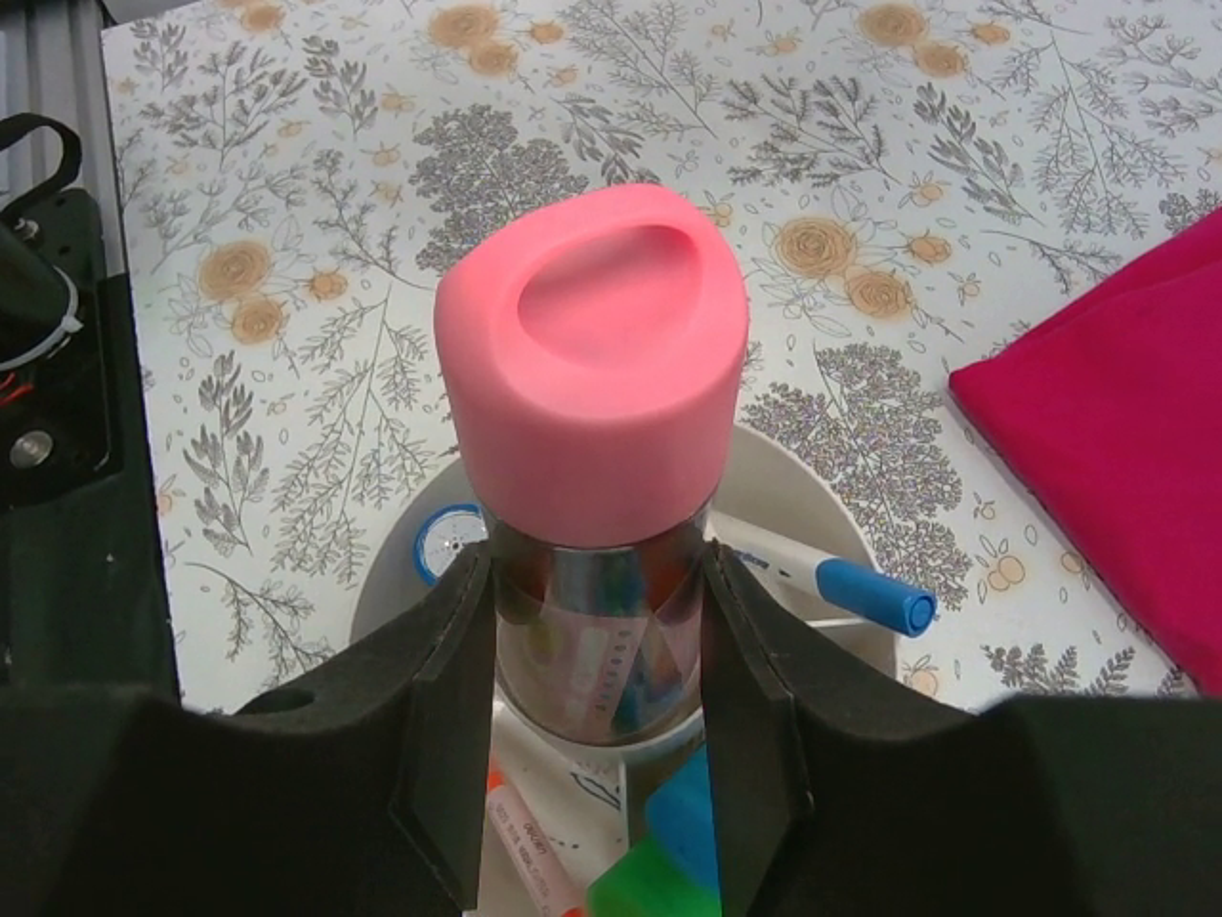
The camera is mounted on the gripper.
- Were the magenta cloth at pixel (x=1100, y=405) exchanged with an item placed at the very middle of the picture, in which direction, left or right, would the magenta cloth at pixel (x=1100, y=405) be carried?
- Left.
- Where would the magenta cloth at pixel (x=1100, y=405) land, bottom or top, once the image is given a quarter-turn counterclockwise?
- Top.
